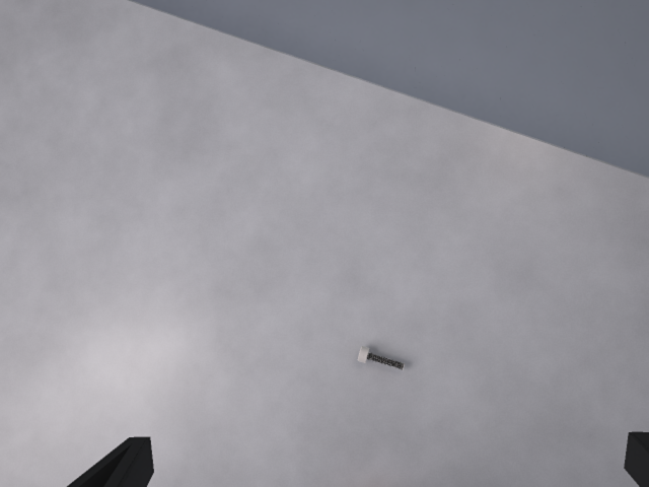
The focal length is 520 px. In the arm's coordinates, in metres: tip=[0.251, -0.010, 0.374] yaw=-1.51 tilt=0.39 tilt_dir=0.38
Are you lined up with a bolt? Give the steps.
Bolt: at (377, 358)
Going straight down, the gripper lands at: (398, 350)
Gap right in the image ≈ -0.015 m
Gap up in the image ≈ -0.004 m
Image right, in the arm's axes = (cos(yaw), sin(yaw)) = (cos(-1.51), sin(-1.51)) = (0.061, -0.998)
Image up, in the arm's axes = (-sin(yaw), cos(yaw)) = (0.998, 0.061)
Move = gap right × image right + gap up × image up = -0.015 × (0.061, -0.998) + (-0.004) × (0.998, 0.061) = (-0.005, 0.015) m
Target = tip + move = (0.251, -0.010) + (-0.005, 0.015) = (0.246, 0.005) m
Length of the move = √((-0.005)² + 0.015²) = 0.016 m
Lined up (within 0.02 m)? 0.016 < 0.02, so yes
